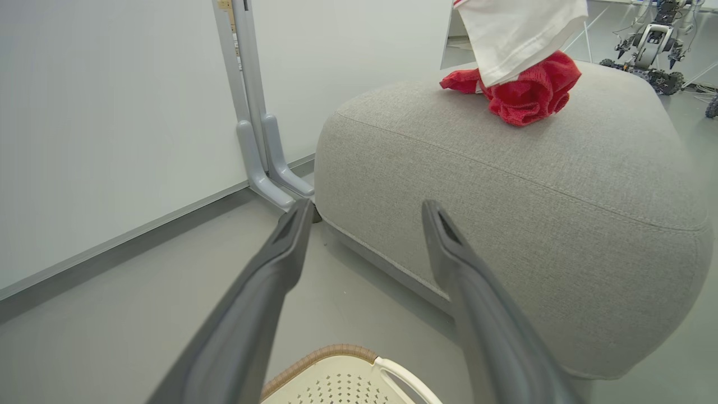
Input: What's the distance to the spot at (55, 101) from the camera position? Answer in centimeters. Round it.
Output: Roughly 40 centimeters.
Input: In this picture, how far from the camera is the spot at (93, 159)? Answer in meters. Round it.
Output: Its depth is about 0.46 meters.
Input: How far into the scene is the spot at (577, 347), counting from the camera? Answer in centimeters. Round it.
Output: About 31 centimeters.
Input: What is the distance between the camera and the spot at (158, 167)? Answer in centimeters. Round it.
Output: About 55 centimeters.
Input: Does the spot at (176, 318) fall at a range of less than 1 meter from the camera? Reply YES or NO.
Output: YES.
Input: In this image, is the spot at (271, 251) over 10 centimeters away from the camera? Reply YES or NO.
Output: NO.
